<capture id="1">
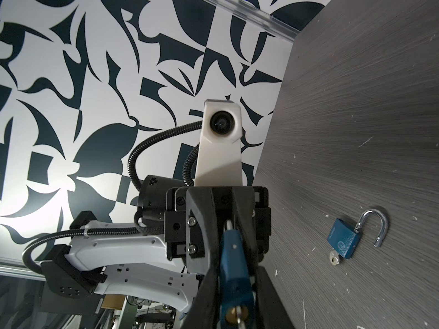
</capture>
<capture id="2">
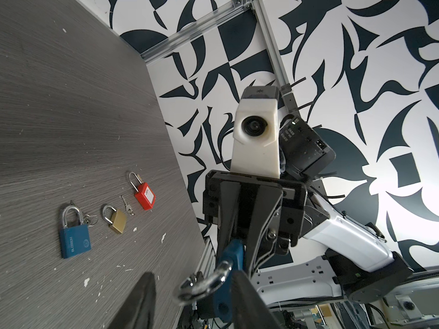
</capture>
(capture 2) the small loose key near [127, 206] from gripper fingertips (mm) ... 335
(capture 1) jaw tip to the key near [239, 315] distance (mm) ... 21
